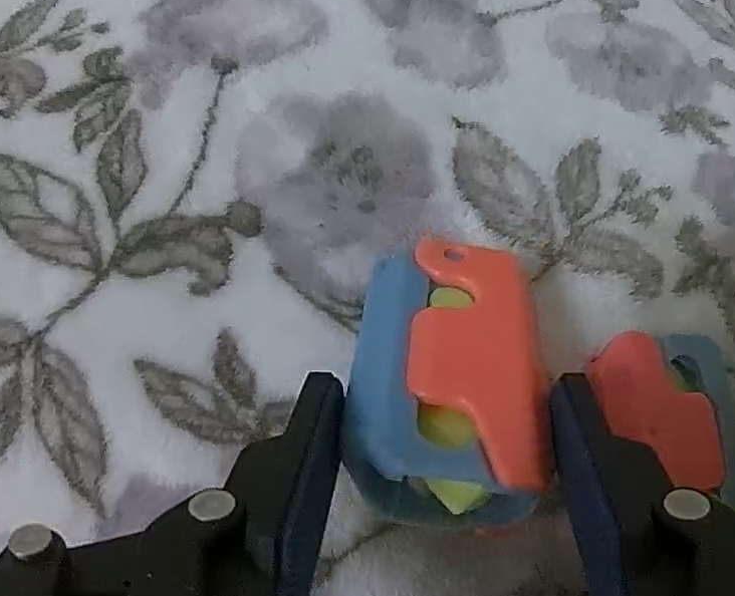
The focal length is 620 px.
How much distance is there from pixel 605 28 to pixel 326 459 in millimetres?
215

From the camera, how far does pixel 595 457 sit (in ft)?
0.301

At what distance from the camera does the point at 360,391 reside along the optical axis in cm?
12.2

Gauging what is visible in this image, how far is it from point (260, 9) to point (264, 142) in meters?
0.064

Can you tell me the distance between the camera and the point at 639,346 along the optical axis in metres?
0.146

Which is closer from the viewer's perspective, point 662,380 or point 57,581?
point 57,581

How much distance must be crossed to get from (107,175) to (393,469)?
0.396 feet

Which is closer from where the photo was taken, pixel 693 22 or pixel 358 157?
pixel 358 157

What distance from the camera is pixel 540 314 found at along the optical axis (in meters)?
0.168

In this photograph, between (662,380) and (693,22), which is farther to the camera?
(693,22)

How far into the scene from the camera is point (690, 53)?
23.3 centimetres

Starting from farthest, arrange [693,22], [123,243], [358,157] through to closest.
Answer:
[693,22] > [358,157] > [123,243]

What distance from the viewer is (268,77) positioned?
0.193 meters

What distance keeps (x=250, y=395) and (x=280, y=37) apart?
0.411ft

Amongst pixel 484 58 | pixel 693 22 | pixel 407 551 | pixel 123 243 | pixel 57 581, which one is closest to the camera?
pixel 57 581

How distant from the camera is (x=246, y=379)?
15.1cm

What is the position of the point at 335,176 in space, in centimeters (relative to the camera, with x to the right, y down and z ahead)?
(-1.0, -3.6, 17.9)

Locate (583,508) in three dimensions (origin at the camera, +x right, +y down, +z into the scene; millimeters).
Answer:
(34, 35, 91)

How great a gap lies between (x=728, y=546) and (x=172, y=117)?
18.1 cm

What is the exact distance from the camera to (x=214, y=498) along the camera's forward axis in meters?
0.087

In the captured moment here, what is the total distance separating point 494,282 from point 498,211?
51mm

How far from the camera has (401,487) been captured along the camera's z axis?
0.384ft

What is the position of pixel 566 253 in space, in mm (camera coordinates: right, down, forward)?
(60, -13, 178)
